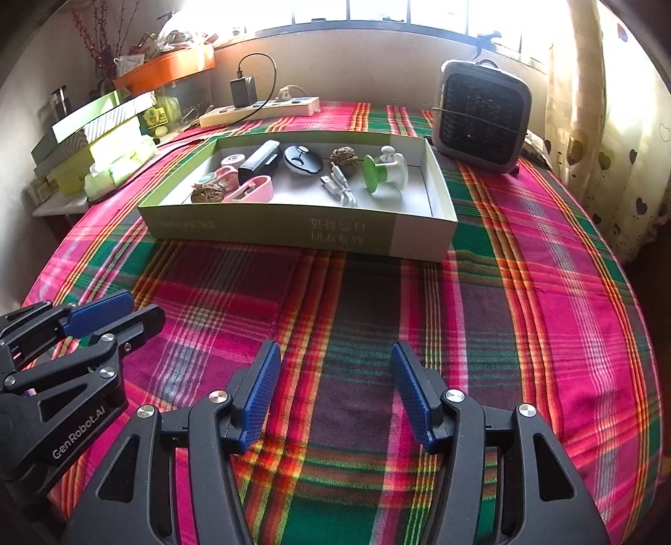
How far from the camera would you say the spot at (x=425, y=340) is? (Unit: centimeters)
About 12.9 cm.
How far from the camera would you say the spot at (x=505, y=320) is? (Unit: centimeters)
About 13.3 cm.
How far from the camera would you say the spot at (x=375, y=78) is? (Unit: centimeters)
About 46.4 cm.
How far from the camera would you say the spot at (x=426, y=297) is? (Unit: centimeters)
About 14.7 cm.
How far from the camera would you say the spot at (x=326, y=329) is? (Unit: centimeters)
About 13.6 cm.
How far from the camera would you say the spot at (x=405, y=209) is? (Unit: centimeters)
About 19.8 cm.
